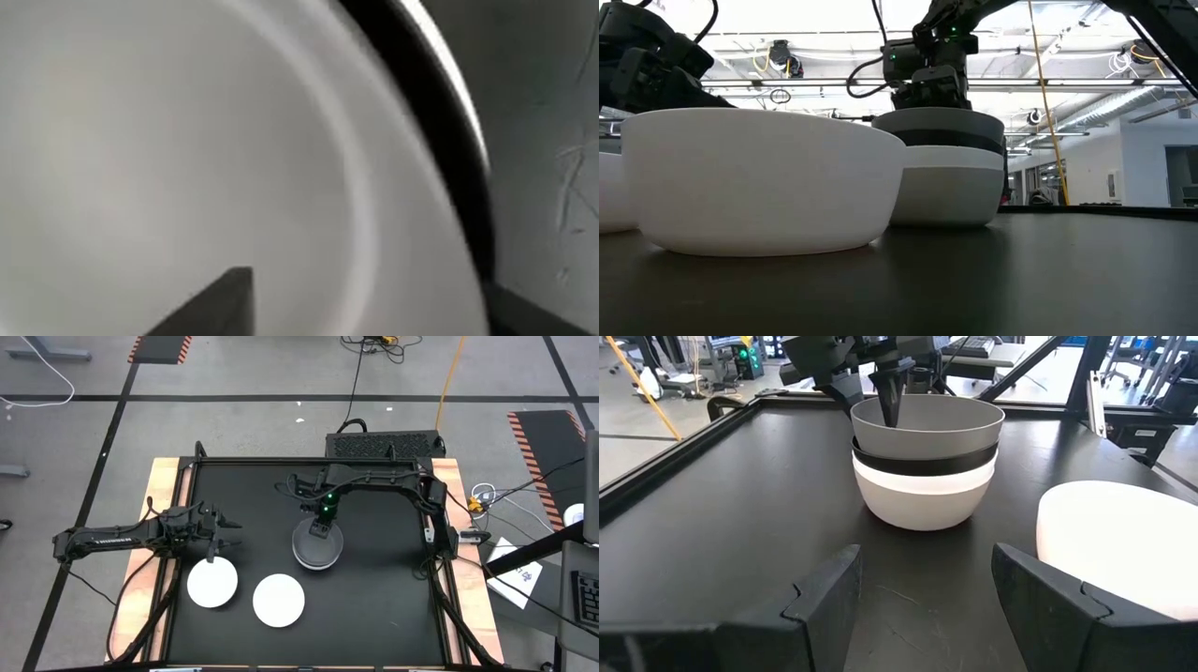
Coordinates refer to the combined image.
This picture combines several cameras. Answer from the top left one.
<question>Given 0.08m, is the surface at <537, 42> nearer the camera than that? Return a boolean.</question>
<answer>false</answer>
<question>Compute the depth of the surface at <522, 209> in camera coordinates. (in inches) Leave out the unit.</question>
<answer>6.6</answer>
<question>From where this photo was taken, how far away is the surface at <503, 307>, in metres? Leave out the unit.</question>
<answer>0.086</answer>
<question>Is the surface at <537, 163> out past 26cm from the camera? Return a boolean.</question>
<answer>false</answer>
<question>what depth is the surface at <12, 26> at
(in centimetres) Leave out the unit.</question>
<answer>14.6</answer>
